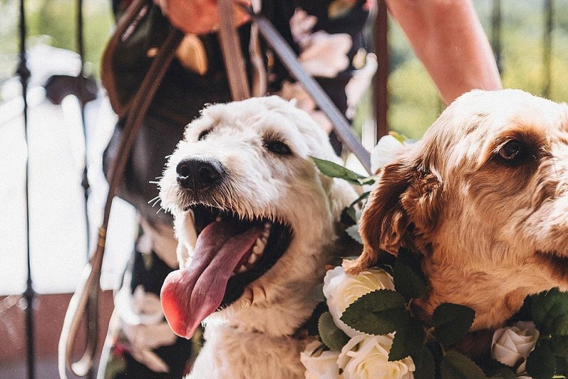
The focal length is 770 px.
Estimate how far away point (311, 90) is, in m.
1.169
